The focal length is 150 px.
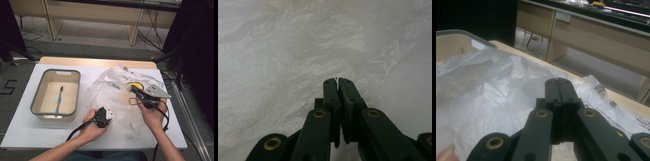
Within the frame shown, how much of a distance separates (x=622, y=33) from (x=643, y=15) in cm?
44.2

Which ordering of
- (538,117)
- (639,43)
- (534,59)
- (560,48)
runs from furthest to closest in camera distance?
(560,48) → (639,43) → (534,59) → (538,117)

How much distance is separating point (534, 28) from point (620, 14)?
1015 millimetres

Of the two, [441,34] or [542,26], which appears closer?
[441,34]

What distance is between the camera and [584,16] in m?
1.426

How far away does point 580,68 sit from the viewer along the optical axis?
2111mm

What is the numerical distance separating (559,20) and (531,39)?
1.085m

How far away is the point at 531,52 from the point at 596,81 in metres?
1.956

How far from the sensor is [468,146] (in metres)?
0.235

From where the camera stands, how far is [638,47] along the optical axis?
1.342m

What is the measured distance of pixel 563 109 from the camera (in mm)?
81

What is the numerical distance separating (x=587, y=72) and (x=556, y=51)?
52.8 cm

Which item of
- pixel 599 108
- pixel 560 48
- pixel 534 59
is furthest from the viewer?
pixel 560 48

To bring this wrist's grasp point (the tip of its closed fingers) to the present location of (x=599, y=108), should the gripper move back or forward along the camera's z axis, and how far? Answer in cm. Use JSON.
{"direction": "forward", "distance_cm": 20.2}

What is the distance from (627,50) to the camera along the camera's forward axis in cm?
140.9

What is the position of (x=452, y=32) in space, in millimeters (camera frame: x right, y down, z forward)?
(-271, -144, 438)

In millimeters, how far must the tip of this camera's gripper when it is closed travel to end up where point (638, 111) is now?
422

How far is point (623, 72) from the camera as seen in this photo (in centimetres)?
223.1

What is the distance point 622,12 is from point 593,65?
2.721 ft

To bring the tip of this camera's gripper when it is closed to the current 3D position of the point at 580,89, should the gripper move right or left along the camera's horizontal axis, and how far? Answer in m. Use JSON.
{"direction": "right", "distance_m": 0.083}

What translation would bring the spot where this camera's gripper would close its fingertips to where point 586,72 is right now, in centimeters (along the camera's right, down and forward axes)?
(60.4, -11.4, 191.8)

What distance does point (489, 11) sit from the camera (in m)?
1.285

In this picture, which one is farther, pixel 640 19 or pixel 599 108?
pixel 640 19

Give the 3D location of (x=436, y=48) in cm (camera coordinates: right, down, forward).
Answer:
(-30.9, -9.2, 42.0)

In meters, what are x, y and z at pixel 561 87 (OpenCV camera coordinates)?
(0.013, 0.005, 0.100)

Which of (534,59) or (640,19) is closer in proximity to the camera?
(534,59)

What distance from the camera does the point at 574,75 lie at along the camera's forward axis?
0.528 metres
